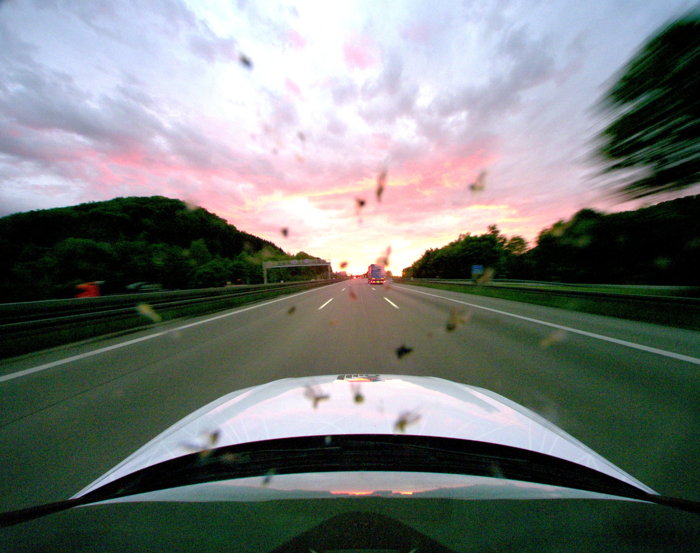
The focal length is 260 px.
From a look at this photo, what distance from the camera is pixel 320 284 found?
47294 millimetres

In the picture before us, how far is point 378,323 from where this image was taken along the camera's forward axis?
8.37m

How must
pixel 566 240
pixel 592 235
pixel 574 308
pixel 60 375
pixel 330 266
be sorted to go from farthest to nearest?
1. pixel 330 266
2. pixel 566 240
3. pixel 592 235
4. pixel 574 308
5. pixel 60 375

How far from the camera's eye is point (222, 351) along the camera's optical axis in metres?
5.49

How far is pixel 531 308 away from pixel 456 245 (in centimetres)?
6575

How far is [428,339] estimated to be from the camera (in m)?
6.23

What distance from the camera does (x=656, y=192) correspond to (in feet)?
38.2

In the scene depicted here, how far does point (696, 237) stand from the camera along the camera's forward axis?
10.7m

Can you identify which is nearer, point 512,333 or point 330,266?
point 512,333

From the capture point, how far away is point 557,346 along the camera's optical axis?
216 inches

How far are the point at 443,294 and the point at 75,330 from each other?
20601 mm

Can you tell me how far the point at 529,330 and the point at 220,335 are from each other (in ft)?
27.6

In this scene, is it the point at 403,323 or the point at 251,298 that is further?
the point at 251,298

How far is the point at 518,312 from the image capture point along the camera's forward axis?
10318mm

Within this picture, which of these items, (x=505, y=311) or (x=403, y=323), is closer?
(x=403, y=323)

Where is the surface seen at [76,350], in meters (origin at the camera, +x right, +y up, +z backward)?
(-6.24, -1.67, -5.86)

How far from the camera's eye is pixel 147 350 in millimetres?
5723

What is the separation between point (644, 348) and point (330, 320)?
306 inches

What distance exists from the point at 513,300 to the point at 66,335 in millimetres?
18635

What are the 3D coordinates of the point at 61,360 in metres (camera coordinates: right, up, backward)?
(-5.76, -1.66, -5.14)

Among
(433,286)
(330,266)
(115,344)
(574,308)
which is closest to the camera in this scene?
(115,344)

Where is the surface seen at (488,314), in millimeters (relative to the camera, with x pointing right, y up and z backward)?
(5005, -1486, -9835)

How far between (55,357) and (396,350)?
7.00m
